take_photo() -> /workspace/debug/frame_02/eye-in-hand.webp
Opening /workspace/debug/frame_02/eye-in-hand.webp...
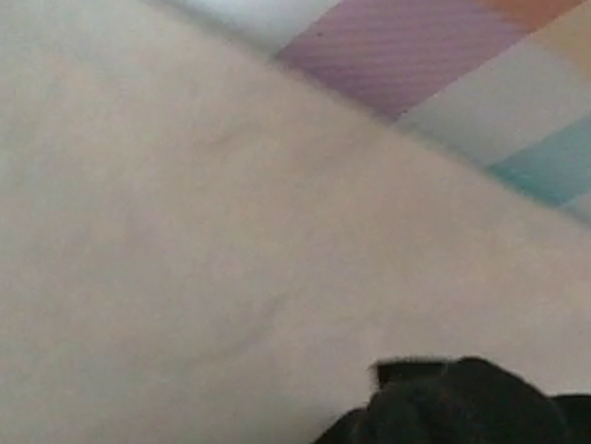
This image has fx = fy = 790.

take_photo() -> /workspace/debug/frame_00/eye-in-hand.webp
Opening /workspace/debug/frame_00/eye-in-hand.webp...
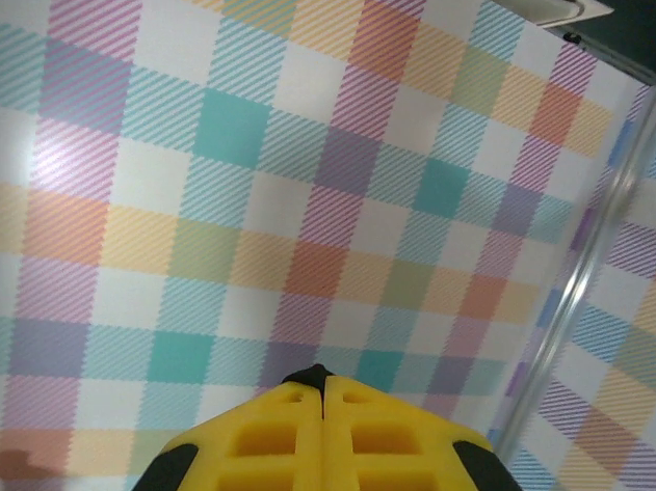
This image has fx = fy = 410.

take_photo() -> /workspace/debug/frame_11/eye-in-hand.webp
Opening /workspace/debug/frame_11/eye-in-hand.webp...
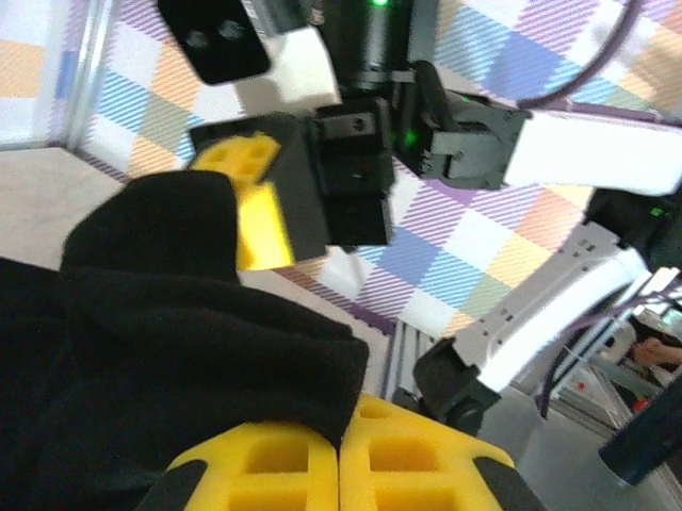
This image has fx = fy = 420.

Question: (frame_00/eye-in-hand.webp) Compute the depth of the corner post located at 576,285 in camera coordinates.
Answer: The image puts the corner post located at 576,285 at a depth of 84.0 centimeters.

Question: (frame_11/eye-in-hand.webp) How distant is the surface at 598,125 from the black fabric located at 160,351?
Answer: The distance from the black fabric located at 160,351 to the surface at 598,125 is 34.2 centimeters.

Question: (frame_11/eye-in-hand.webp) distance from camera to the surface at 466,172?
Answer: The surface at 466,172 sits 27.6 centimeters from the camera.

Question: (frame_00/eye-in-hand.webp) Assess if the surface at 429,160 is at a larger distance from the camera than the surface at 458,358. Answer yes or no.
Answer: No

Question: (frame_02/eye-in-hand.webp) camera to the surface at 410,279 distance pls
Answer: Along the camera's viewing axis, the surface at 410,279 is 38.5 centimeters out.

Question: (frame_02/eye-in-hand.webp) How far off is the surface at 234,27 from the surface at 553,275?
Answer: The direct distance between the surface at 553,275 and the surface at 234,27 works out to 24.9 centimeters.

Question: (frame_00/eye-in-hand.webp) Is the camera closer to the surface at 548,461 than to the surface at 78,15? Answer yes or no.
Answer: No

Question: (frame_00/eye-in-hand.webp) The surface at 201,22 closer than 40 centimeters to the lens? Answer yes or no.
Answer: No

